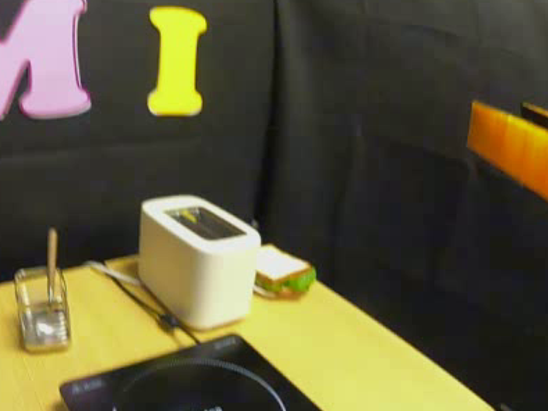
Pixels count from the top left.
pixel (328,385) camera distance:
0.576 m
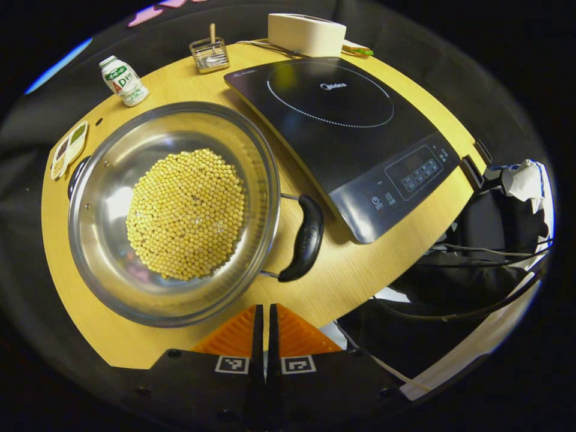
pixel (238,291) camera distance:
0.141 m
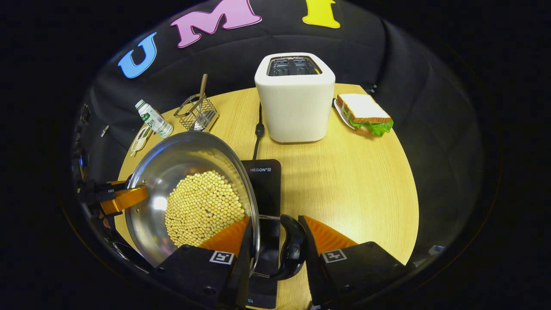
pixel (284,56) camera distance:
0.230 m
